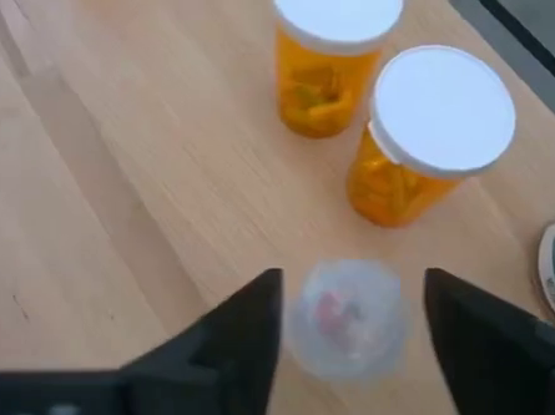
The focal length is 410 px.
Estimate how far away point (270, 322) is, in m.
0.087
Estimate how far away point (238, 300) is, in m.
0.085
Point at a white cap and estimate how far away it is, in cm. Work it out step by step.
Position in the image: (440, 126)
Edges: (375, 83), (509, 141)
Size in the image = √((509 - 375)² + (141 - 83)²) = 146 px
Physical size ≈ 4.3 cm
Depth = focal length · physical size / size in the image = 410 · 4.3 / 146 = 12.1 cm
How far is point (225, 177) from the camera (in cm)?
16.4
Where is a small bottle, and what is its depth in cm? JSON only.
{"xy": [333, 31], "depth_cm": 12.2}
